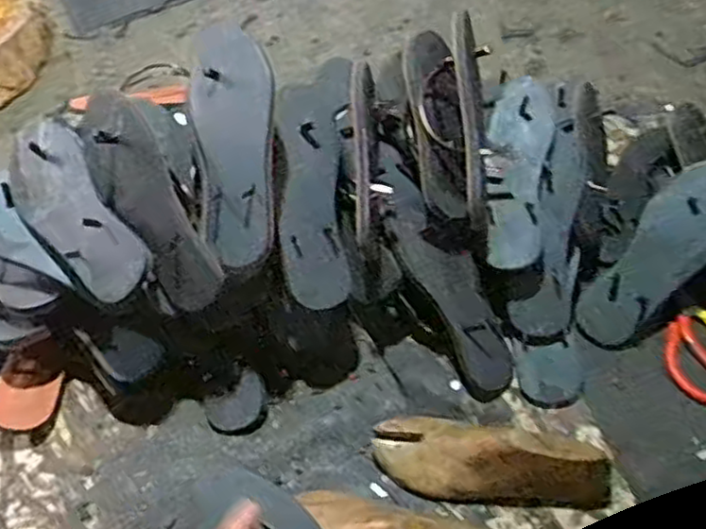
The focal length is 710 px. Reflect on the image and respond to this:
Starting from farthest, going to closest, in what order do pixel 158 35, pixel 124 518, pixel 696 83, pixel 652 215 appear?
pixel 158 35 → pixel 696 83 → pixel 652 215 → pixel 124 518

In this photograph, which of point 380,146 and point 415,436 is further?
point 380,146

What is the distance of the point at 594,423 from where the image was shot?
2.619 ft

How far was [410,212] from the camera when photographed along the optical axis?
2.655 ft

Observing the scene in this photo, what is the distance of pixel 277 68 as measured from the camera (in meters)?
1.196

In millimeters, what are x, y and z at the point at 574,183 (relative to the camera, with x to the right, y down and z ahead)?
(266, -97, 864)

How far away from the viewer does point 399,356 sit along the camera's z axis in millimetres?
863

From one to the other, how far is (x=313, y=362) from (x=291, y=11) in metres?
0.741

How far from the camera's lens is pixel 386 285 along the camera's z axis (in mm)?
819

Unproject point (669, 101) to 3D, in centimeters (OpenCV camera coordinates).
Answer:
(48.7, -25.1, 110.9)

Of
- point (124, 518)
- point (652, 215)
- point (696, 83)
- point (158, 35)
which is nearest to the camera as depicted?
point (124, 518)

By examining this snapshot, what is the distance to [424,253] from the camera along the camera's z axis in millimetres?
816

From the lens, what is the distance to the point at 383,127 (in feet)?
2.873

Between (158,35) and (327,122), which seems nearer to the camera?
(327,122)

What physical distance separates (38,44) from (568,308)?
3.216 ft

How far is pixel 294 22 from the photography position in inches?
50.64

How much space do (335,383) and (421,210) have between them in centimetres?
23.0

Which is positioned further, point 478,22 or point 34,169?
point 478,22

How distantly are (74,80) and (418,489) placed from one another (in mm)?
891

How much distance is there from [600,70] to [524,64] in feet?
0.417

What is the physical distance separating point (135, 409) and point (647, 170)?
2.367ft

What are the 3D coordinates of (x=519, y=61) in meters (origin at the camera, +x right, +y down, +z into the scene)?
(0.281, -0.342, 1.212)

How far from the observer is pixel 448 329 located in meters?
0.824
